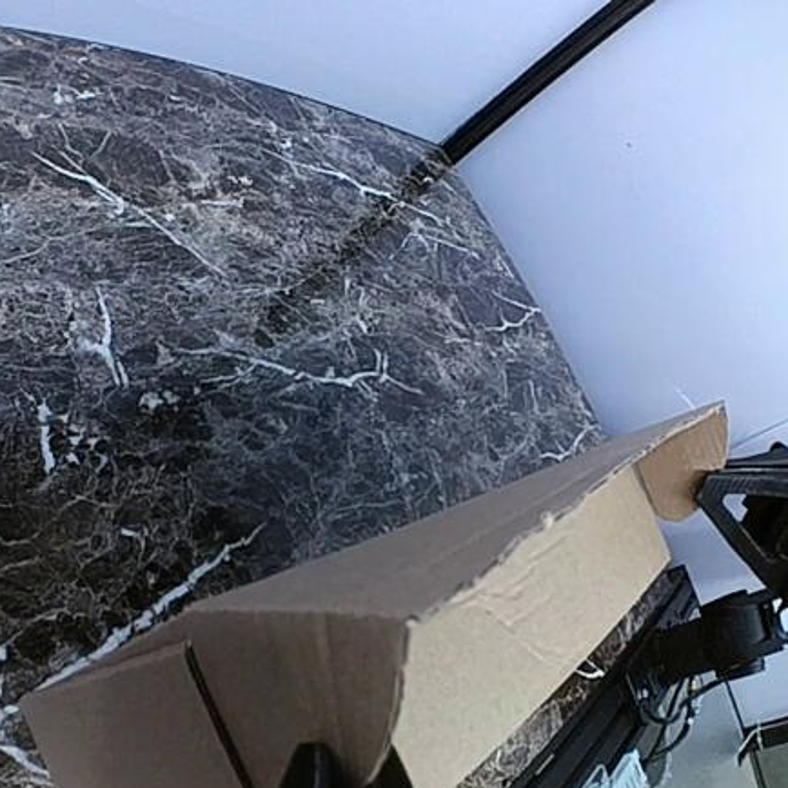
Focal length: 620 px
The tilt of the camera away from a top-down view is 55°.
